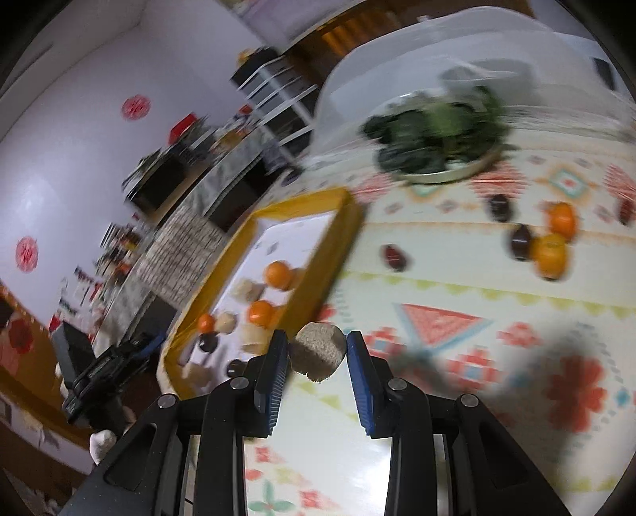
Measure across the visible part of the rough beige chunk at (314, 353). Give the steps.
True size ≈ 3.0 cm
Opposite edges: (296, 372), (339, 329)
Size in pixels = √((339 - 296)² + (372 - 329)²) = 61 px
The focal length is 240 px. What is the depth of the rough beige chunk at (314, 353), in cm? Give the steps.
Distance from the camera = focal length · true size / size in pixels = 240 · 3.0 / 61 = 11.8 cm
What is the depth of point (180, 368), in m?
0.323
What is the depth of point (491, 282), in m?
0.152
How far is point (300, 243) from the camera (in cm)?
34.7
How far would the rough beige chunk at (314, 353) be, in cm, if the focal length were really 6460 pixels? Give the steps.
Distance from the camera = focal length · true size / size in pixels = 6460 · 3.0 / 61 = 317.7 cm
